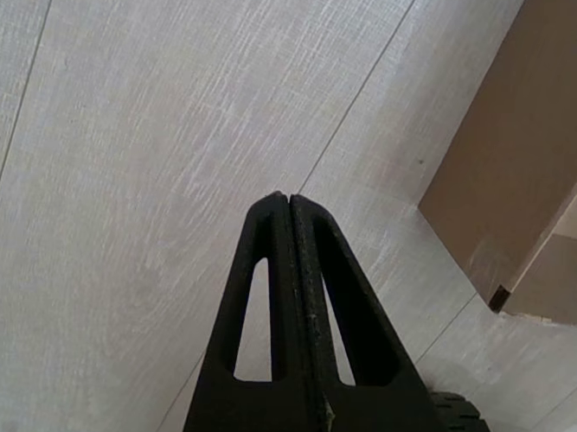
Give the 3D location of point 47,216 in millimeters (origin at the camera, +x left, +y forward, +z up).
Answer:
(155, 347, 0)

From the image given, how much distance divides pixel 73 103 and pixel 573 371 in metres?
0.509

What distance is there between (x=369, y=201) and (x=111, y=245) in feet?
0.592

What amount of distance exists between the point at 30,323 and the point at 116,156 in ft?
0.487

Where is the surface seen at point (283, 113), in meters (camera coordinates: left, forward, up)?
(0.004, 0.351, 0.063)

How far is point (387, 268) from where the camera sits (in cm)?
43.6

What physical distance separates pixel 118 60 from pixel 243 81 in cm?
7.3

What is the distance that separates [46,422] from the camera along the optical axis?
449mm

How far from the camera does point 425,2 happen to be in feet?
1.102

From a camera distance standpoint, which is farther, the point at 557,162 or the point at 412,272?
the point at 412,272

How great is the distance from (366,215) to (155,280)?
157mm

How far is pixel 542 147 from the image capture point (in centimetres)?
32.0

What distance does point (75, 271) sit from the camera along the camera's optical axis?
0.374 metres

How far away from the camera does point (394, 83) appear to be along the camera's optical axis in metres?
0.359

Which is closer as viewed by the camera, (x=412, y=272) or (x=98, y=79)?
(x=98, y=79)

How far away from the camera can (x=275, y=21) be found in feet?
1.050

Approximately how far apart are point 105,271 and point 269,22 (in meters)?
0.197

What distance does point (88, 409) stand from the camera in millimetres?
450

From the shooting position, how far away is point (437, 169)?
40.1cm

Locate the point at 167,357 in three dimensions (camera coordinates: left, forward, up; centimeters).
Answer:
(9.7, 43.5, -11.2)

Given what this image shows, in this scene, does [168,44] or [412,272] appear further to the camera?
[412,272]
